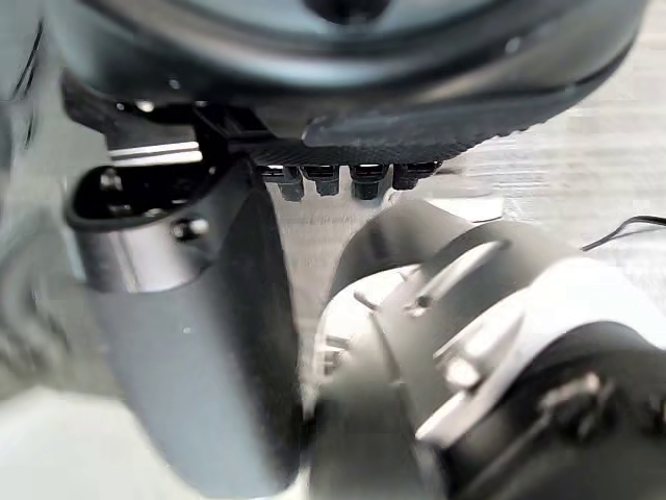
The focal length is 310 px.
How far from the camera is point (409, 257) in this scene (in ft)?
0.371

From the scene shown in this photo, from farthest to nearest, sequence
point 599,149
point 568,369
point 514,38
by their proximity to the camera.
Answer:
point 599,149
point 568,369
point 514,38

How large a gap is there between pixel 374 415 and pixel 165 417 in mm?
46

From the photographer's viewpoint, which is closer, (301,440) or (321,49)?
(321,49)

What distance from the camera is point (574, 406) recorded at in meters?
0.062

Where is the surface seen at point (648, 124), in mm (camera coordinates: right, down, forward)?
(596, -252, 600)

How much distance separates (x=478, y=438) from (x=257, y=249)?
0.062m

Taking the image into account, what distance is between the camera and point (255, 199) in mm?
63

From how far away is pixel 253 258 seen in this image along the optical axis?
60 mm

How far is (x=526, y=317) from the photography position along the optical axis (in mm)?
75

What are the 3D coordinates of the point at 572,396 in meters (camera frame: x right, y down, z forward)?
(0.047, 0.028, 0.064)

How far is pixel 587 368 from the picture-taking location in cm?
6.6

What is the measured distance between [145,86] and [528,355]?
91 millimetres

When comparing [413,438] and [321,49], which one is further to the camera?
[413,438]

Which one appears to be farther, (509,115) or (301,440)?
(301,440)

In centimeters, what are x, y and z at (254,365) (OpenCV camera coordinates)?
(-1.7, 2.2, 6.3)

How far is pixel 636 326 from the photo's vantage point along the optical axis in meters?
0.082

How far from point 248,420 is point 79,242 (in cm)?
4.5

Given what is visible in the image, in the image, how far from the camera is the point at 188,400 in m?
0.060

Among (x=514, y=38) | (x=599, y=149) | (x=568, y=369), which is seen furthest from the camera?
(x=599, y=149)

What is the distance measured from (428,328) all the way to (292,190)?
7.1cm

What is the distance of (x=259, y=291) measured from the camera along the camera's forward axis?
0.062 metres

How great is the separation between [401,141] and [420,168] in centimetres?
4.0
